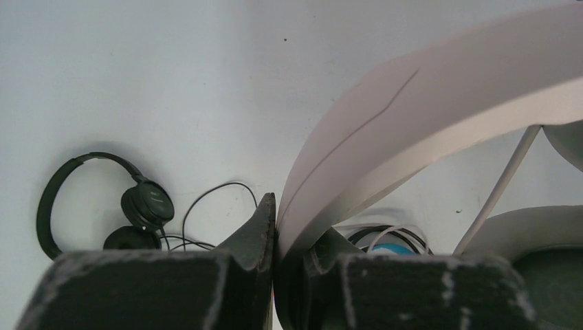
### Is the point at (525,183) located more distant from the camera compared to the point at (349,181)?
Yes.

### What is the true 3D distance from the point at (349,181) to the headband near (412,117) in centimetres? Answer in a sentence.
The distance is about 2.0 centimetres.

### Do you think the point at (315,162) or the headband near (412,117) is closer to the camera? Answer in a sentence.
The headband near (412,117) is closer to the camera.

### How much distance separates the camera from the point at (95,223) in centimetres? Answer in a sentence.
I'd say 42.0 centimetres.

